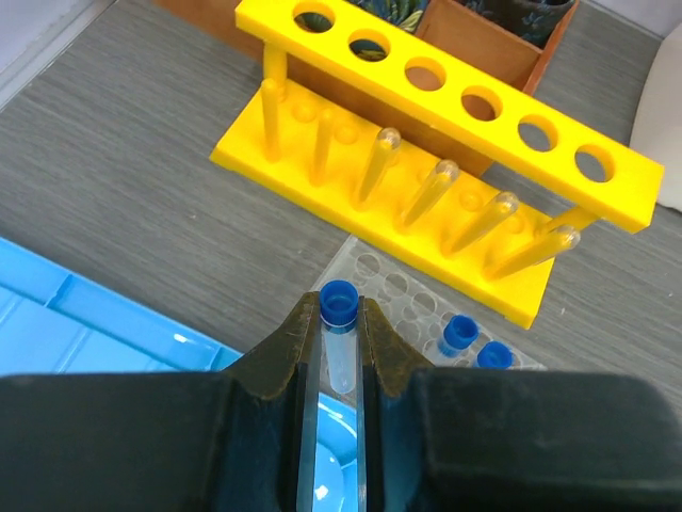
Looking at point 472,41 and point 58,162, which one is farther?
point 472,41

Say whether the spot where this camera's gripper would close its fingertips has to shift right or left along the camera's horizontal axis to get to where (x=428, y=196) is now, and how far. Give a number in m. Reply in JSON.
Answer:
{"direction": "right", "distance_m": 0.047}

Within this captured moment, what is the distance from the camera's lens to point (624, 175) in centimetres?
20.3

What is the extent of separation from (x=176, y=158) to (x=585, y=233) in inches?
11.44

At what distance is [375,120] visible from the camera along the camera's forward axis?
0.287 meters

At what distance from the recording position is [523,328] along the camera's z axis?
26.9cm

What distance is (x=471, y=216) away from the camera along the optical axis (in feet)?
0.897

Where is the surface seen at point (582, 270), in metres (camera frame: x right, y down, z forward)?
(0.169, 0.009, 0.290)

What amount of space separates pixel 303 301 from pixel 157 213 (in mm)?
164

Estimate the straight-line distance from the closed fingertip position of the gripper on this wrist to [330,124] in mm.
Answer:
101

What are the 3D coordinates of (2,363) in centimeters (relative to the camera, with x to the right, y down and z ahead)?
(-17.5, 5.4, 21.3)

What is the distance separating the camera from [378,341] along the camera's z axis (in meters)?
0.100

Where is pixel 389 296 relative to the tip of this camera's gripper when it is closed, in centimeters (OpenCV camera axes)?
(3.2, 0.7, 11.0)

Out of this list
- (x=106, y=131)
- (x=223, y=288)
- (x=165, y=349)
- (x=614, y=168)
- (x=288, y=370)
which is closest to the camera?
(x=288, y=370)

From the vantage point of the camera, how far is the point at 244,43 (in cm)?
29.8

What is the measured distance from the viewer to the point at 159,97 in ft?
0.934

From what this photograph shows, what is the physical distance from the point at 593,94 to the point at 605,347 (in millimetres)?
210

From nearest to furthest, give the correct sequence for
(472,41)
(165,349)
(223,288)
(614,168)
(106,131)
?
(614,168) < (165,349) < (223,288) < (106,131) < (472,41)

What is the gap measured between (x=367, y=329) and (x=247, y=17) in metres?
0.174

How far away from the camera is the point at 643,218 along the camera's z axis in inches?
7.71

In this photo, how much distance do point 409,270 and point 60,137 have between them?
242 mm

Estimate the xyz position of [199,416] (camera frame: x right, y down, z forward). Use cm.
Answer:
(-1.1, 1.3, 3.3)

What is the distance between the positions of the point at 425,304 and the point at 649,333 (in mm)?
161

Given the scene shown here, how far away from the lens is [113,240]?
0.820ft

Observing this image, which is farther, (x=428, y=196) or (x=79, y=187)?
(x=79, y=187)

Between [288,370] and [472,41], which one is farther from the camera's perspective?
[472,41]

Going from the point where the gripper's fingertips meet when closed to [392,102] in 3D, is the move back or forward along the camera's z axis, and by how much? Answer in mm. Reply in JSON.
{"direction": "forward", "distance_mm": 56}
